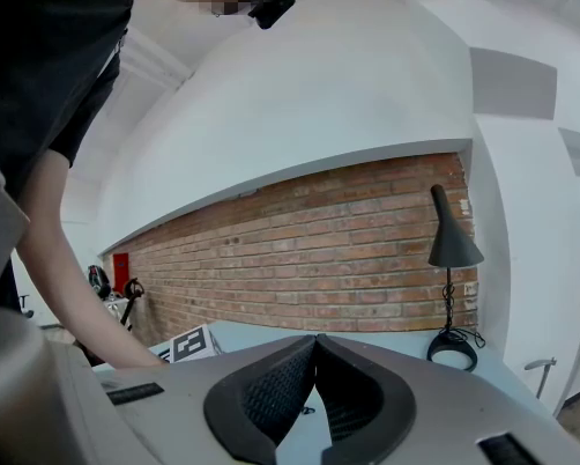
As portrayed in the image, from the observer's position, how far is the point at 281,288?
2.515ft

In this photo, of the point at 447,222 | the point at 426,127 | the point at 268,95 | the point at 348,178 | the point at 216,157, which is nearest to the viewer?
the point at 447,222

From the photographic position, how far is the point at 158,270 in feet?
4.403

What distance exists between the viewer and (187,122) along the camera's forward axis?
1.099 m

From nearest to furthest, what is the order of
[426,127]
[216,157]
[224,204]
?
[426,127], [216,157], [224,204]

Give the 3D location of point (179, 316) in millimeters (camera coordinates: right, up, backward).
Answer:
(-857, -608, -1161)

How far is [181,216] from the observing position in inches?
46.88

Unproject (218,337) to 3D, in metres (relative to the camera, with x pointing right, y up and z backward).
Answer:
(-0.348, -0.479, -0.727)

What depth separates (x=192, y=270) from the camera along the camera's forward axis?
109.0 centimetres

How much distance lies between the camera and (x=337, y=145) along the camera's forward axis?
0.562 meters

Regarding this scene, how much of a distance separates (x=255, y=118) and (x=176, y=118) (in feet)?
3.253

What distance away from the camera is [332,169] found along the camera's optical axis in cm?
70.4

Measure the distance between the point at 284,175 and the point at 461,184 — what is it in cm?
69.3

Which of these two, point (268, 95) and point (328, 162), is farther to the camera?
point (268, 95)

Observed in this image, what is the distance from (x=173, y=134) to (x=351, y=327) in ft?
5.612

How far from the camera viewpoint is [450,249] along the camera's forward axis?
0.316 metres

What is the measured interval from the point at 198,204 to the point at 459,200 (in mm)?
1222

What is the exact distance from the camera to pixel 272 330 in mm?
742

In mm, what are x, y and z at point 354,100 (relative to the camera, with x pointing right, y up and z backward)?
(219, 499, -549)

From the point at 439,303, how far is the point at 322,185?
0.654 m

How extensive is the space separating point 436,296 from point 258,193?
2.925 ft

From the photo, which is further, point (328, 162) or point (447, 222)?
point (328, 162)

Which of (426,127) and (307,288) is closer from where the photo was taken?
(426,127)
